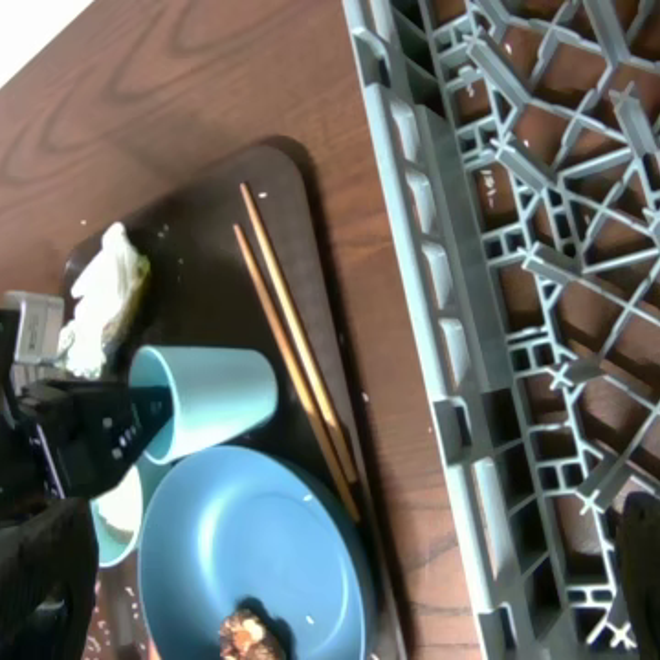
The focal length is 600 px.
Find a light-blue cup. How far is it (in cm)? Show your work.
Location: (217, 378)
Edge pixels: (195, 347), (216, 441)
Apparent size = sqrt((216 - 195)**2 + (441 - 347)**2) = 96 px
True size ~ 6.6 cm
Distance = focal length * true size / apparent size = 600 * 6.6 / 96 = 41.2 cm
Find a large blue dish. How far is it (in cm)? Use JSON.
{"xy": [250, 538], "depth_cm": 45.1}
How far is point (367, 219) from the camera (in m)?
0.41
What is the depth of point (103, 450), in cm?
35.6
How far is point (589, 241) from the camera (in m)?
0.31
